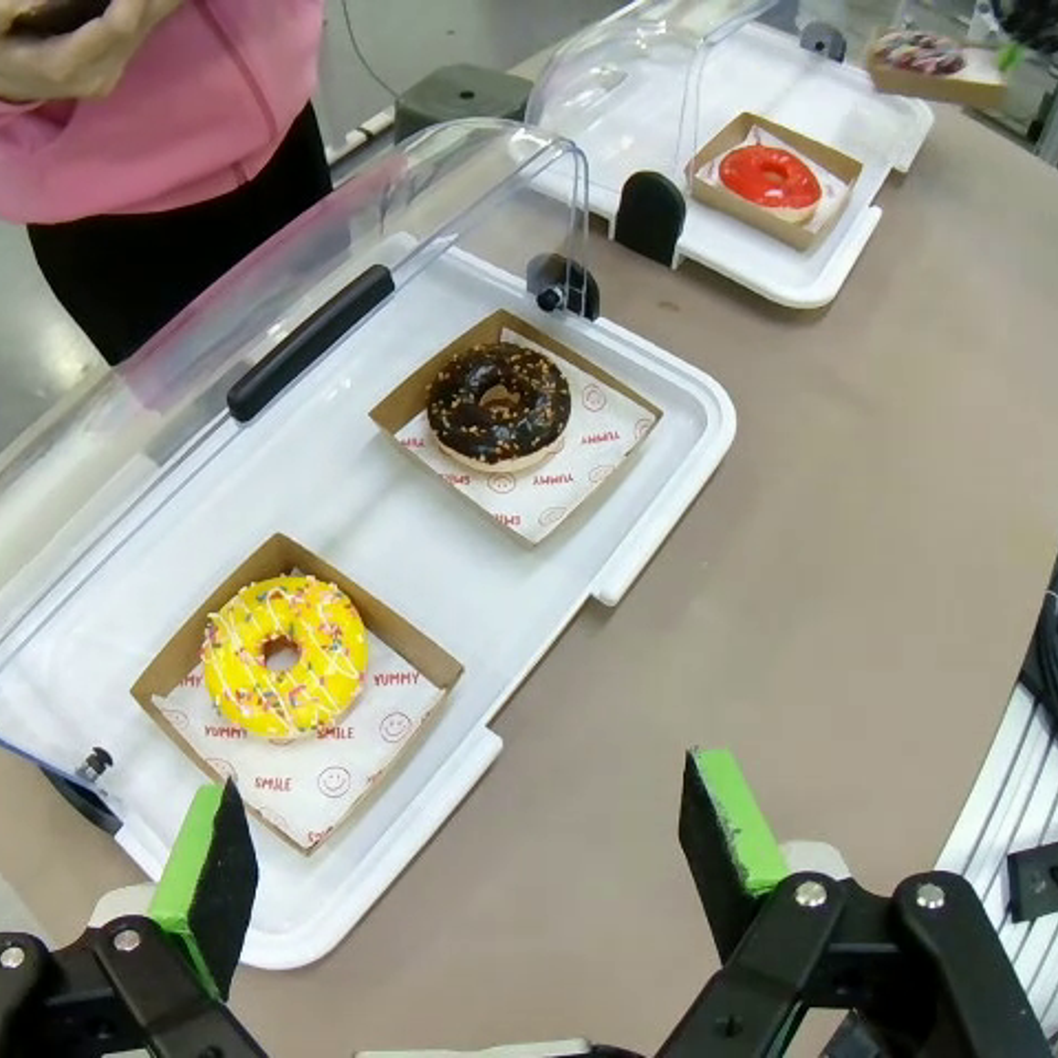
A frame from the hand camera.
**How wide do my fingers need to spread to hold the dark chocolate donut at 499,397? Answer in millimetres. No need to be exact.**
Around 94 mm

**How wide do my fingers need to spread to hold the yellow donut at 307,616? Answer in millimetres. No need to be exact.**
Around 91 mm

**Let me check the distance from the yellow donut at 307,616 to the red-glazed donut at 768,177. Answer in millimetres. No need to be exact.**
Around 528 mm

